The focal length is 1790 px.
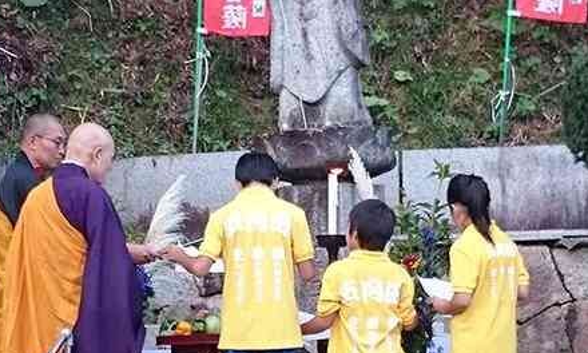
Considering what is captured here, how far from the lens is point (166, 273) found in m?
10.5

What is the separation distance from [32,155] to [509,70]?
784 cm

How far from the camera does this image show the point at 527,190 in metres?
12.6

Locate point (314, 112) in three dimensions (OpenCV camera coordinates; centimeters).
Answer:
(12, -37, 1055)

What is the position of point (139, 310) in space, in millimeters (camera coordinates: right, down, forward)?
(-662, 576, 7680)

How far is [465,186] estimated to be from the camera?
25.9ft

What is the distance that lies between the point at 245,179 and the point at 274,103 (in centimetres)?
791

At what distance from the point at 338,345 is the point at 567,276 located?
2769 millimetres

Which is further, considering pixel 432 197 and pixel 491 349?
pixel 432 197

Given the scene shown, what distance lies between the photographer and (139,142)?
14.9m

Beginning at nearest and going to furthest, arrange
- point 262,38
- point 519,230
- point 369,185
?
1. point 369,185
2. point 519,230
3. point 262,38

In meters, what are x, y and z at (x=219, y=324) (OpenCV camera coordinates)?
(-0.34, 0.69, 8.33)

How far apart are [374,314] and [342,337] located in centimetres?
17

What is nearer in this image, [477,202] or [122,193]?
[477,202]

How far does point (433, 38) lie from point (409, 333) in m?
8.50

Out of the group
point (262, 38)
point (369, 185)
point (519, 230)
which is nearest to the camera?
point (369, 185)

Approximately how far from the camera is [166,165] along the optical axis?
1312 centimetres

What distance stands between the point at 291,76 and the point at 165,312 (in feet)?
6.26

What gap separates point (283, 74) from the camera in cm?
1057

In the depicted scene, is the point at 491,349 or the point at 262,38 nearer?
the point at 491,349

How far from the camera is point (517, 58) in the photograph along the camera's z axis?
1599cm

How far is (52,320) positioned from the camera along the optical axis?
7550 millimetres

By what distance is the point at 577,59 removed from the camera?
28.4 ft
